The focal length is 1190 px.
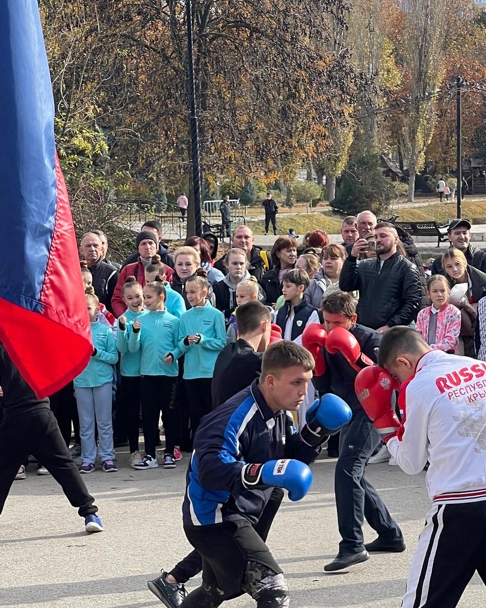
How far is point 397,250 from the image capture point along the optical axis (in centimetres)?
1127

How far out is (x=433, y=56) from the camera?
62285 millimetres

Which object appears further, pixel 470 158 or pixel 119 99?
pixel 470 158

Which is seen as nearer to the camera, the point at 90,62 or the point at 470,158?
the point at 90,62

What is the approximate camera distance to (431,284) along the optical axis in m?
10.6

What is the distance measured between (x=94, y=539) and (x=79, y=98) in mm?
14277

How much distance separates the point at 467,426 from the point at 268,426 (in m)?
1.01

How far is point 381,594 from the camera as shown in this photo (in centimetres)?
712

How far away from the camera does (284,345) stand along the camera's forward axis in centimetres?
542

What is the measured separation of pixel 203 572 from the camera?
589cm

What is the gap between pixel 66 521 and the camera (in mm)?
9261

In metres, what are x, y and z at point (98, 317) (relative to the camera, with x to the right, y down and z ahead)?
(-1.35, 0.13, 11.22)

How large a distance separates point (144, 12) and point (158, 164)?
3.51m

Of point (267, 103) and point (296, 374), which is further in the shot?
point (267, 103)

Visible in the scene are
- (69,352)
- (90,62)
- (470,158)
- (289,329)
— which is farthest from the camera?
(470,158)

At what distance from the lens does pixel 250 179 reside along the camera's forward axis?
3193cm

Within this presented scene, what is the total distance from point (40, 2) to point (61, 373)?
20206 mm

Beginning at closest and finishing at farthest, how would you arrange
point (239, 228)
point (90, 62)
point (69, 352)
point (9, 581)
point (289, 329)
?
point (69, 352)
point (9, 581)
point (289, 329)
point (239, 228)
point (90, 62)

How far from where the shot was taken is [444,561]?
16.1ft

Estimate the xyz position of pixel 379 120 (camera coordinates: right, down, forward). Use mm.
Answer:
(6636, -8911, 57859)

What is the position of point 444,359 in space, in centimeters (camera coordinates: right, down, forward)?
(86, 24, 512)

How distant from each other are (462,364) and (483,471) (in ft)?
1.53

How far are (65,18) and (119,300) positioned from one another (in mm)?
13198
